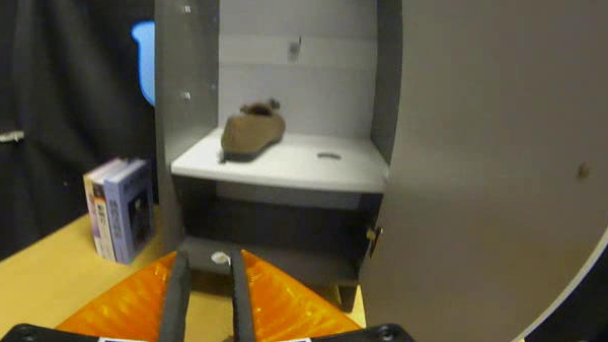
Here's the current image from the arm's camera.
[request] Nearer to camera: the grey shoe cabinet at (180, 45), or the pale shelf at (300, 163)?
[reply] the grey shoe cabinet
[request] Depth of the surface at (277, 326) from the viewer, in centimetres?
[reply] about 9.4 cm
[request] Could you estimate how far the brown shoe at (251, 131) is from the camera, in centimetres?
[reply] about 49.7 cm
[request] Say the depth of the smooth wooden table at (36, 288). [centimetres]
[reply] about 48.2 cm
